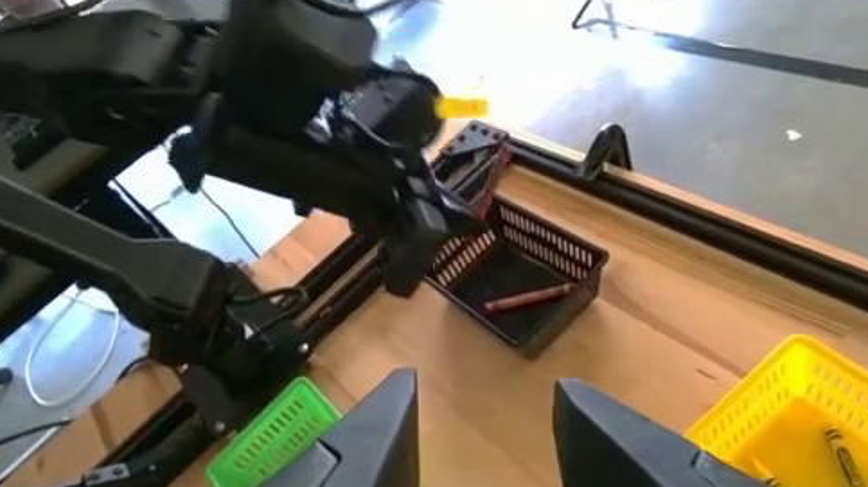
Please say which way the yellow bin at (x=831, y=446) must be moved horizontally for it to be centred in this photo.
left
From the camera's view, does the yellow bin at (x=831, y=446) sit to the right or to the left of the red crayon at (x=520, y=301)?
right
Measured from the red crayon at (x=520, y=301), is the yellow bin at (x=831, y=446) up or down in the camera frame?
down
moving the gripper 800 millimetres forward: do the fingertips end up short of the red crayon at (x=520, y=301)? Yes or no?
no
